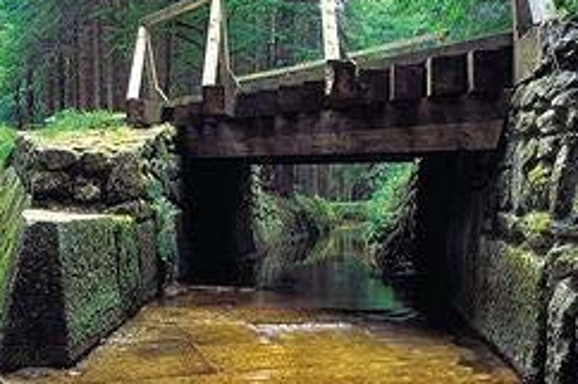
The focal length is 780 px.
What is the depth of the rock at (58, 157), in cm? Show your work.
Edges: (38, 159), (78, 159)
Physical size ≈ 34.5 cm
Size in the image = 78 − 38 = 40 px
Depth = focal length × physical size / size in the image = 780 × 34.5 / 40 = 672.8 cm
